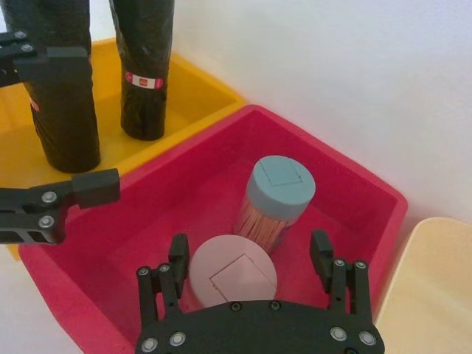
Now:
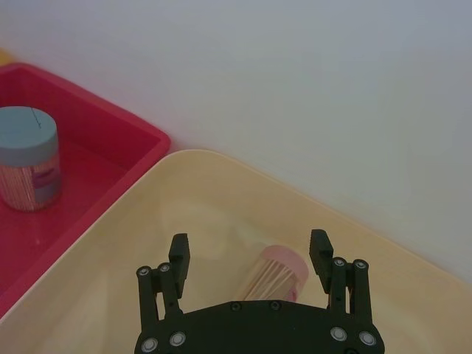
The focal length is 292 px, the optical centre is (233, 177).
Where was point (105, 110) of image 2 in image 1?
[336, 159]
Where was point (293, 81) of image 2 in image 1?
out of view
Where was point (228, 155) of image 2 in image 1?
out of view
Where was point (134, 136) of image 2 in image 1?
[362, 188]
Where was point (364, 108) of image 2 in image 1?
out of view
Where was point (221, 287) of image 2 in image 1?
out of view
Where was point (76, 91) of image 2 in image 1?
[306, 137]
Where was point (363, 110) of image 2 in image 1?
out of view
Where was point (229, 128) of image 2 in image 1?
out of view
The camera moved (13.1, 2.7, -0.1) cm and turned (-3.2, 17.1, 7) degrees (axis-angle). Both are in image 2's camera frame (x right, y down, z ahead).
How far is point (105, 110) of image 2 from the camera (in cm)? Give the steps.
Same point in image 1: (336, 159)
Lens distortion: small
Corrected for the turn = (336, 159) rotated by (3.2, -17.1, -7) degrees = (242, 137)
Parallax in x = 242 - 105 = 137 px
Pixels from centre = 242 - 233 = 9 px
Depth = (focal length · move right - pixels from centre · move ahead) / parallax = (292 · 13.1 - 9 · (-0.1)) / 137 = (3825.2 - (-0.9)) / 137 = 3826.1 / 137 = 27.9 cm
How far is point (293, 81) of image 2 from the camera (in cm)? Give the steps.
Same point in image 1: out of view, so can't triangulate
Depth by eye ≈ 21.4 cm
